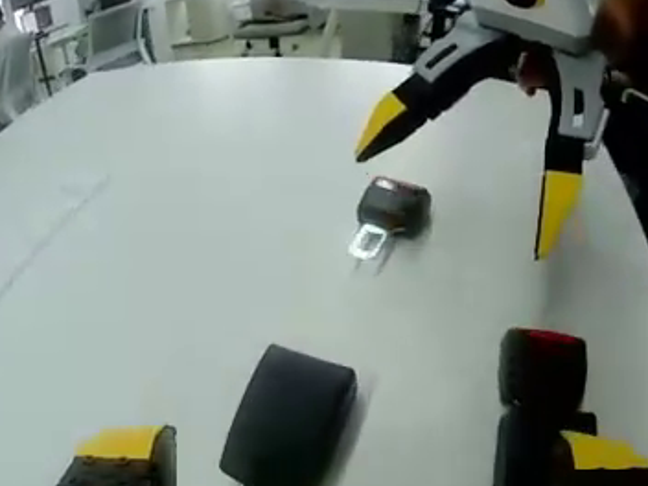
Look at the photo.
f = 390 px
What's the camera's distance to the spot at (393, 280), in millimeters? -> 274 mm.
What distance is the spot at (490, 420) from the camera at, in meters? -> 0.189 m.
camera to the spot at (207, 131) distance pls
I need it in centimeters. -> 49.0 cm.
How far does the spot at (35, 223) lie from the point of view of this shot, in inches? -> 14.8 in.
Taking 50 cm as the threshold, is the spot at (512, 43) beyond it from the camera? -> No.
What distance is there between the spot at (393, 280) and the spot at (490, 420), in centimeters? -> 12.0 cm.
